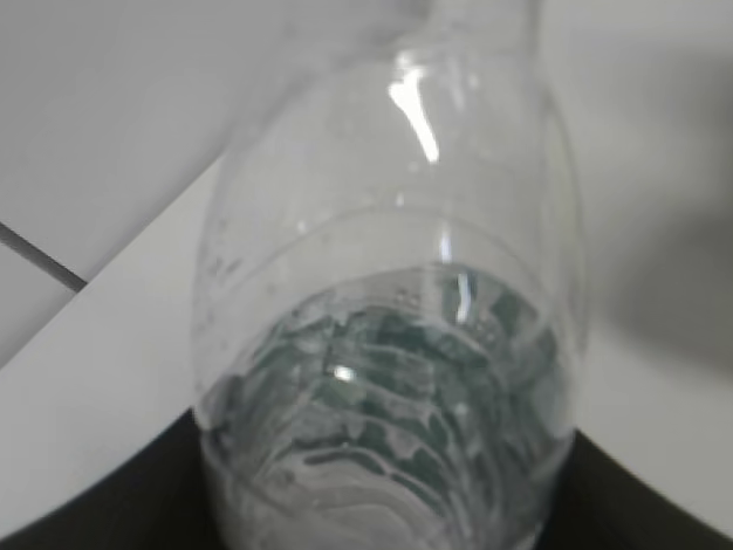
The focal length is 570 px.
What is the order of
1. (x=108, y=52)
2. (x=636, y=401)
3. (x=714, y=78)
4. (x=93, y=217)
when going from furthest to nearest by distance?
(x=93, y=217)
(x=108, y=52)
(x=714, y=78)
(x=636, y=401)

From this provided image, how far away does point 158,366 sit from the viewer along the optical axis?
309 millimetres

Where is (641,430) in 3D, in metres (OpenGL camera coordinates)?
(0.096, -0.054, -0.206)

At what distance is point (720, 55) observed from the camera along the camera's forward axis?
0.957 feet

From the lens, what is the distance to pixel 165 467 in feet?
0.276

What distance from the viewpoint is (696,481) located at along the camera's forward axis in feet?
0.627

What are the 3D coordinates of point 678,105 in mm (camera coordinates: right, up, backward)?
(153, 83, -283)

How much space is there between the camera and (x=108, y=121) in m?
0.330

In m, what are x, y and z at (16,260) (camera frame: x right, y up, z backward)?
(-0.197, 0.008, -0.328)

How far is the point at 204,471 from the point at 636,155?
255 mm

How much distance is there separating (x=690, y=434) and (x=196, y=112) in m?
0.317

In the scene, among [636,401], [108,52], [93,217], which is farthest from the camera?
[93,217]

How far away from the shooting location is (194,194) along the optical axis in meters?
0.385

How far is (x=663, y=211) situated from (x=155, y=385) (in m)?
0.258

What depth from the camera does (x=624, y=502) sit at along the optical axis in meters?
0.079

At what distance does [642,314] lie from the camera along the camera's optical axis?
0.229 m

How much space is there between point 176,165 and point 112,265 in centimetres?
7.7

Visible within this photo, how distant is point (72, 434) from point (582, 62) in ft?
1.126

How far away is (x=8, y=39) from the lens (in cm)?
28.1

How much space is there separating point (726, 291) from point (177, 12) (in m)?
0.313

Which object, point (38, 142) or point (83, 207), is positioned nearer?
point (38, 142)

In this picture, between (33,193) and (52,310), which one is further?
(52,310)
